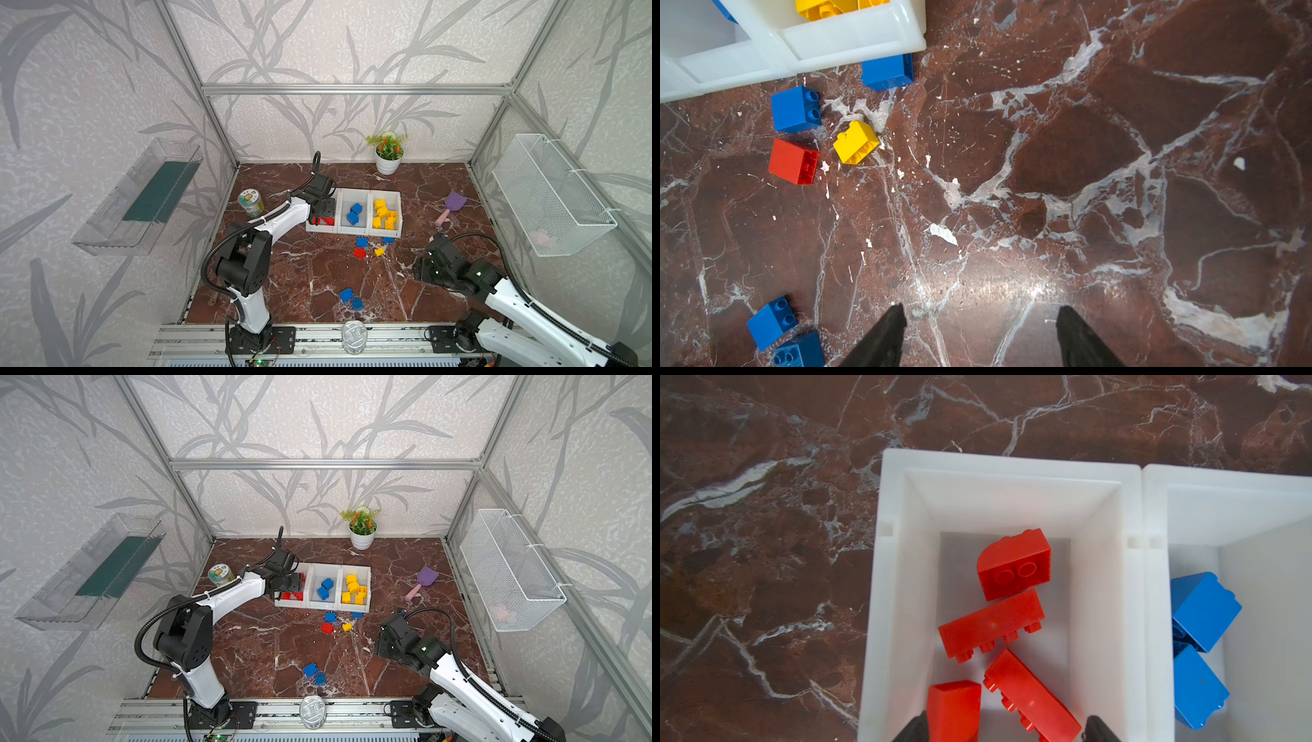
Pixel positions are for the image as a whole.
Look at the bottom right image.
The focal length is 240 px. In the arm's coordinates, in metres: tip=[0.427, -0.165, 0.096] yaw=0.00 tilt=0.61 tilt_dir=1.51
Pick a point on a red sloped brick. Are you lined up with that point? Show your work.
Red sloped brick: pixel (953, 717)
Going straight down, the gripper lands at: (1000, 696)
Offset right in the image ≈ -0.028 m
Offset up in the image ≈ -0.013 m
Image right, in the arm's axes = (cos(yaw), sin(yaw)) = (cos(0.00), sin(0.00)) = (1.000, 0.000)
Image up, in the arm's axes = (-sin(yaw), cos(yaw)) = (0.000, 1.000)
Move = offset right × image right + offset up × image up = -0.028 × (1.000, 0.000) + (-0.013) × (0.000, 1.000) = (-0.028, -0.013) m
Target = tip + move = (0.427, -0.165) + (-0.028, -0.013) = (0.399, -0.178) m
Distance to move = √((-0.028)² + (-0.013)²) = 0.031 m
Lined up (within 0.02 m)? 0.031 ≥ 0.02, so no
